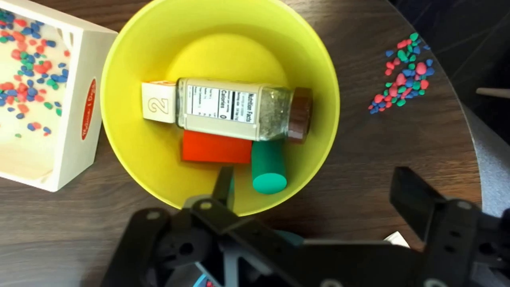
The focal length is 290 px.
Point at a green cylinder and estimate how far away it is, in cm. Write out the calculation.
Location: (268, 166)
Opposite edges: (251, 168), (284, 166)
Apparent span = √((284 − 251)² + (168 − 166)²) = 33 px
Real span ≈ 2.7 cm
Distance from the camera = focal length × real span / apparent span = 290 × 2.7 / 33 = 23.7 cm
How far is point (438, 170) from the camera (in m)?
0.31
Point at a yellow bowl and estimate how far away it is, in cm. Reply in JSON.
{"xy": [243, 40], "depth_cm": 26.0}
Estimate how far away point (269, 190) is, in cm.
24.6
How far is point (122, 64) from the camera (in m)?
0.22
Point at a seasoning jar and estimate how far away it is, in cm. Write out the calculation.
Location: (248, 111)
Opposite edges: (176, 104), (310, 116)
Apparent span = √((310 − 176)² + (116 − 104)²) = 135 px
Real span ≈ 10.8 cm
Distance from the camera = focal length × real span / apparent span = 290 × 10.8 / 135 = 23.2 cm
